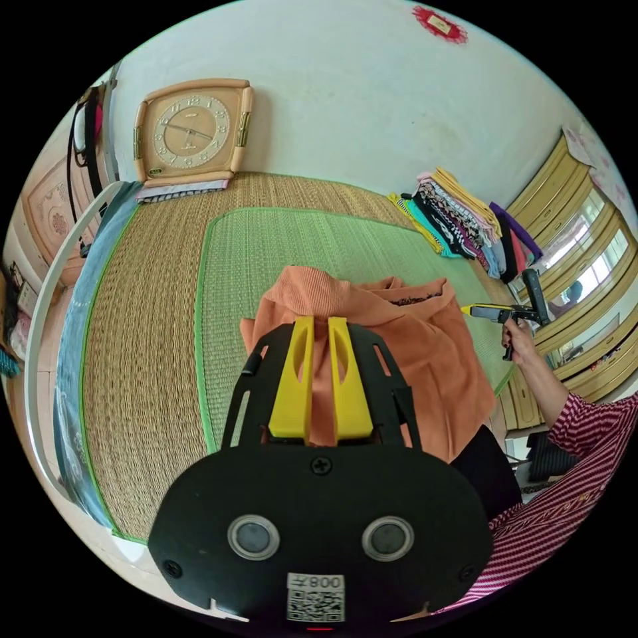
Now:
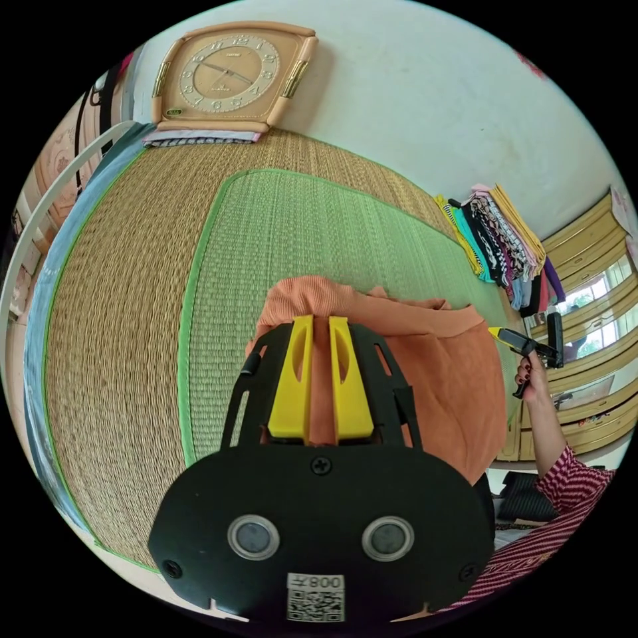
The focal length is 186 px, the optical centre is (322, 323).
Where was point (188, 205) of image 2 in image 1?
[186, 246]
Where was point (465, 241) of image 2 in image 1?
[422, 227]
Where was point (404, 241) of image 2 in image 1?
[355, 240]
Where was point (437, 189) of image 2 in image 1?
[389, 188]
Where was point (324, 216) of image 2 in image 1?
[285, 236]
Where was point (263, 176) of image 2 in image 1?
[236, 215]
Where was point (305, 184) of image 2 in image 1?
[268, 215]
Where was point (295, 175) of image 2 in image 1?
[259, 210]
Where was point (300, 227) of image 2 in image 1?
[267, 248]
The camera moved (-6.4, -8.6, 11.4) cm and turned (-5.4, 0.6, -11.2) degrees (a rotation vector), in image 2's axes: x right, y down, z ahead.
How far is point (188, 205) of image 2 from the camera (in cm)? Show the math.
Match in image 1: (186, 246)
Lens distortion: too large to triangulate
Depth by eye ~ 25.6 cm
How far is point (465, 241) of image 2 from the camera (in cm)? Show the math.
Match in image 1: (422, 227)
Lens distortion: too large to triangulate
Depth by eye ~ 70.1 cm
